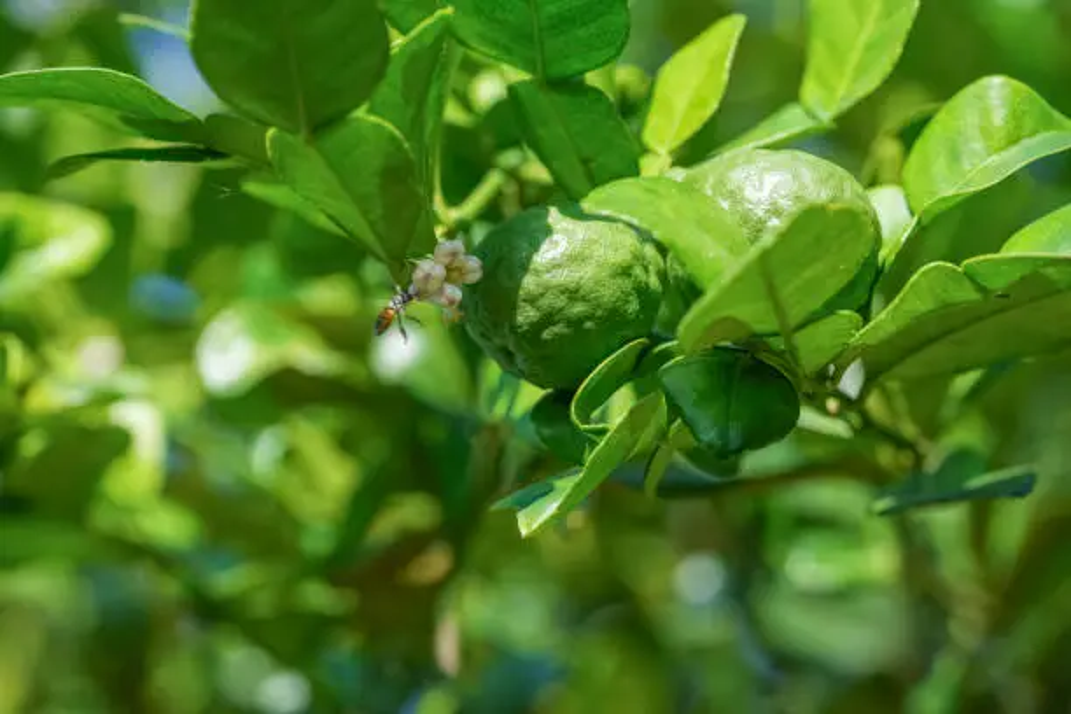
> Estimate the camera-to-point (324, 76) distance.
0.515 m
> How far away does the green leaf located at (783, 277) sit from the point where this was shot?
0.492 m
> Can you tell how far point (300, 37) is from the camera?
0.509 m
